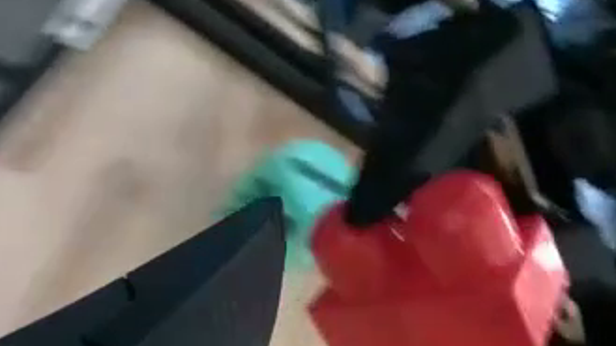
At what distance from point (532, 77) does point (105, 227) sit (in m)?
0.328

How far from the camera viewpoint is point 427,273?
14.6cm

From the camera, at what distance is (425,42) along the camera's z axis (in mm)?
186

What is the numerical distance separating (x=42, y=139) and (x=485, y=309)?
37.3 cm

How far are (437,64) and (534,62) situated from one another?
0.097 ft

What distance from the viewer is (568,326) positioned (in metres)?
0.215

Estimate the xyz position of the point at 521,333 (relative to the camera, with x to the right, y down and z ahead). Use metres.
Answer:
(0.047, 0.036, 0.132)

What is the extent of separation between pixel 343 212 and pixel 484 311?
1.68 inches

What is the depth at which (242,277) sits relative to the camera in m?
0.089

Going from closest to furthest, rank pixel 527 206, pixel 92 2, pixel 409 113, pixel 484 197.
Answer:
pixel 484 197 < pixel 409 113 < pixel 527 206 < pixel 92 2

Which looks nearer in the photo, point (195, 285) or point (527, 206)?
point (195, 285)

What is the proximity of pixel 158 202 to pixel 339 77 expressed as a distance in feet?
0.780

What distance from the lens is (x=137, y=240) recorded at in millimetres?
437

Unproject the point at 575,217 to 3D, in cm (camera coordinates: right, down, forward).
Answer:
(9.3, 1.6, 20.1)

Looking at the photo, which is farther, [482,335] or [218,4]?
[218,4]

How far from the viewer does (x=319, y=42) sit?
0.604 metres

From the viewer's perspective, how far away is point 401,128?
17.1cm

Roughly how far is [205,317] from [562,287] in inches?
3.98

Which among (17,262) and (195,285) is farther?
(17,262)

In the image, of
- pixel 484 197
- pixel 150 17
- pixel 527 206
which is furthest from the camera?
pixel 150 17

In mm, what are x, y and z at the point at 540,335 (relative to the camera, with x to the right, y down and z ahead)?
(52, 37, 133)

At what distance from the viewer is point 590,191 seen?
20.4 centimetres

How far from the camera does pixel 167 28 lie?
1.902 feet
